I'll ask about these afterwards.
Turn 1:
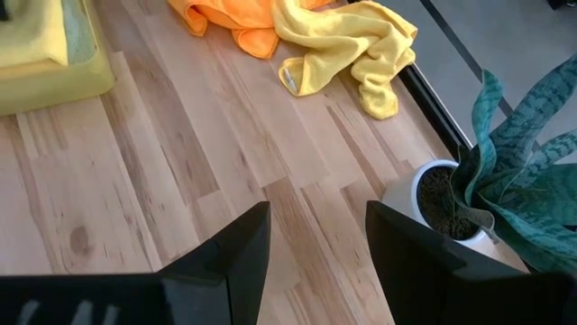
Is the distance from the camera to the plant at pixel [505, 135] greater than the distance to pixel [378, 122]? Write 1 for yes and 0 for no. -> 0
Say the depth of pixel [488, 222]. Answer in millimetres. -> 214 millimetres
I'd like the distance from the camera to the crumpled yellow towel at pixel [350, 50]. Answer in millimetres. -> 400 millimetres
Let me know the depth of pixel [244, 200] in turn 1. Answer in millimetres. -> 351 millimetres
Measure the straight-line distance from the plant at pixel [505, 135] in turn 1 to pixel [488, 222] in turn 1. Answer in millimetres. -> 104 millimetres
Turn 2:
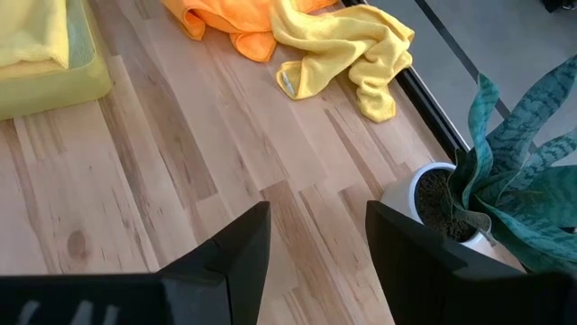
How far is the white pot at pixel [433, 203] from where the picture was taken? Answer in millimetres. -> 323 millimetres
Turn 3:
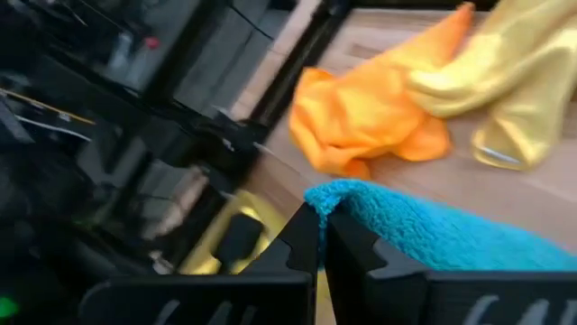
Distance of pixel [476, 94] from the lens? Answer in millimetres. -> 303 millimetres
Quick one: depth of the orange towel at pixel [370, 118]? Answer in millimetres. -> 389 millimetres
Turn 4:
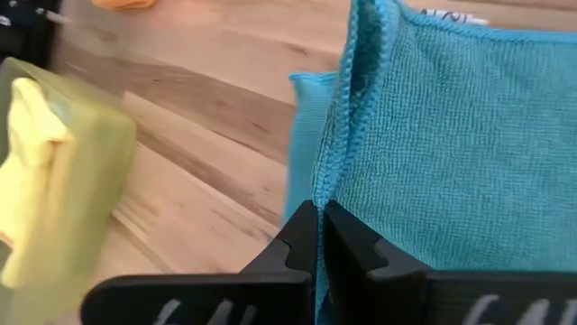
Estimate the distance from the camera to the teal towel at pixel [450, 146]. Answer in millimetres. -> 149 millimetres
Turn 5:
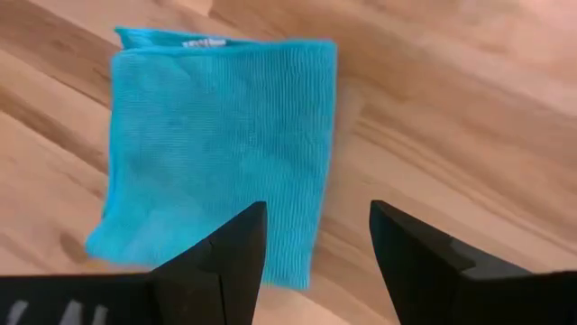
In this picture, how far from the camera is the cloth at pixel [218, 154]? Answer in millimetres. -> 191 millimetres
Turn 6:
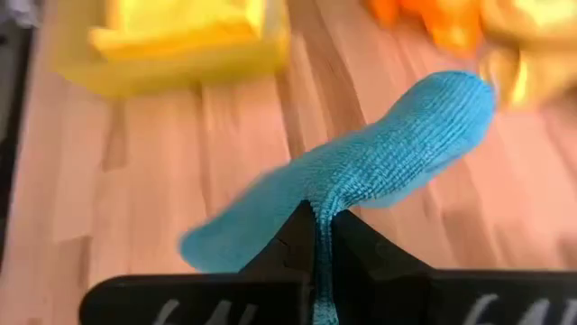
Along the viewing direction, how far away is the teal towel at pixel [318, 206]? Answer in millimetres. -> 97 millimetres
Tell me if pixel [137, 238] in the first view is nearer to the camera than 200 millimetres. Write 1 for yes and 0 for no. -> 0
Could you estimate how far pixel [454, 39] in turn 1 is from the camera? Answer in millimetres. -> 1830 millimetres
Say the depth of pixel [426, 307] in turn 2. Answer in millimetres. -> 67 millimetres
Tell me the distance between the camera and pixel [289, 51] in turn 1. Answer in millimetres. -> 438 millimetres
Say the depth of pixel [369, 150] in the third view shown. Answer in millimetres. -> 365 millimetres
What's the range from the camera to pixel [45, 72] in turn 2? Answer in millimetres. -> 305 millimetres
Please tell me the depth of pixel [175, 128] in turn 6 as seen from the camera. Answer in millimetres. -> 337 millimetres
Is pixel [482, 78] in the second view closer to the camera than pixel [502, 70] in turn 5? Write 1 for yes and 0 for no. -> 0
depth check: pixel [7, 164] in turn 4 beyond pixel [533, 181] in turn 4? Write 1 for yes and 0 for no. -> 1
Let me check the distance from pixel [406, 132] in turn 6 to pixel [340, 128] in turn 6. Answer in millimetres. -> 208 millimetres
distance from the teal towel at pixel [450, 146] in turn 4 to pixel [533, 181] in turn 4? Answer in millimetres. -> 41 millimetres
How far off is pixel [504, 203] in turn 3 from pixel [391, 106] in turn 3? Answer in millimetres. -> 169 millimetres
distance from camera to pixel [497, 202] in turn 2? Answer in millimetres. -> 261 millimetres
